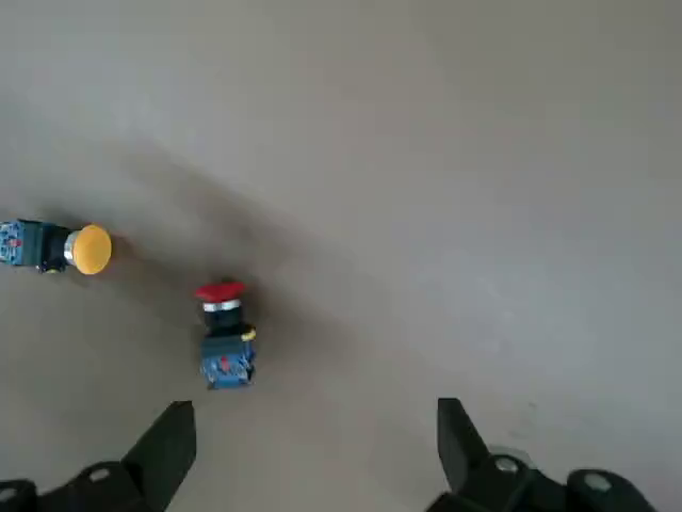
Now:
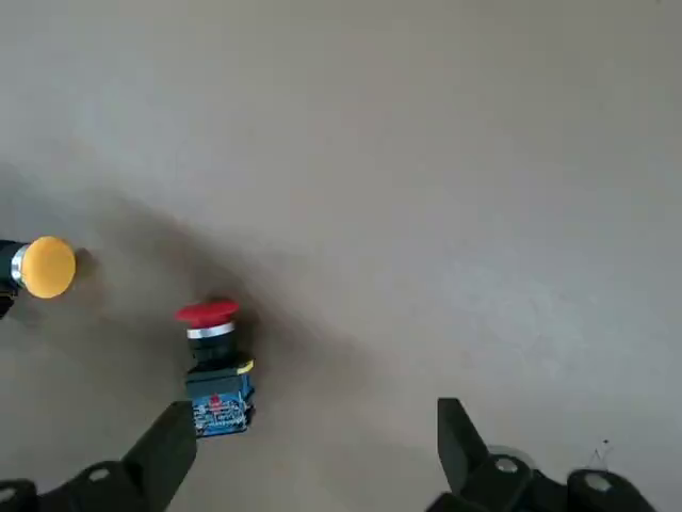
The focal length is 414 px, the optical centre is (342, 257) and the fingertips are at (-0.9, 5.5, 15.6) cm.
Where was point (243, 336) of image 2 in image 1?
[248, 306]
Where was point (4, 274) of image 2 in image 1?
[58, 253]
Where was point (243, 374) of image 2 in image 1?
[246, 341]
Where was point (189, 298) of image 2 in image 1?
[204, 278]
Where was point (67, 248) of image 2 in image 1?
[106, 235]
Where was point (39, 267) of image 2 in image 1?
[85, 253]
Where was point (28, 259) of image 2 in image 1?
[77, 248]
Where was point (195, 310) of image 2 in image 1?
[209, 290]
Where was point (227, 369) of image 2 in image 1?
[234, 336]
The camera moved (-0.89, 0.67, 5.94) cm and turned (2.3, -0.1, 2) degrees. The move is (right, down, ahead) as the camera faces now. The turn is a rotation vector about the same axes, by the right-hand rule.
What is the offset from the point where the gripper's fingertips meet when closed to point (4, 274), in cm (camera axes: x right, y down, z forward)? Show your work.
In image 1: (58, 253)
Lens distortion: small
Corrected for the turn = (58, 253) rotated by (-2.3, 0.1, -2) degrees = (59, 280)
Shift in x = 59 - 4 = 55 px
Pixels from centre = 59 - 342 = -283 px
Depth = (focal length * move right - pixels from centre * move ahead) / shift = (414 * (-0.89) - (-283) * 5.94) / 55 = (-368.46 - (-1681.02)) / 55 = 1312.56 / 55 = 23.9 cm
Right of the camera ≈ -19.7 cm
Down from the camera ≈ 1.0 cm
Offset = (right, down, depth) - fingertips = (-19.7, 1.0, 23.9) - (-0.9, 5.5, 15.6) = (-18.8, -4.5, 8.3) cm
Between the fingers? no
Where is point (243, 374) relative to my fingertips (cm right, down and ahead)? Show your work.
In image 1: (246, 341)
Lens distortion: small, but the point shifts too little to triangulate reliably
Estimated depth ≈ 25.2 cm
Right of the camera = (x - centre x) * depth / focal length = (243 - 342) * 25.2 / 414 = -6.0 cm
Down from the camera = (y - centre y) * depth / focal length = (374 - 257) * 25.2 / 414 = 7.1 cm
Offset = (right, down, depth) - fingertips = (-6.0, 7.1, 25.2) - (-0.9, 5.5, 15.6) = (-5.1, 1.6, 9.6) cm
Between the fingers? no
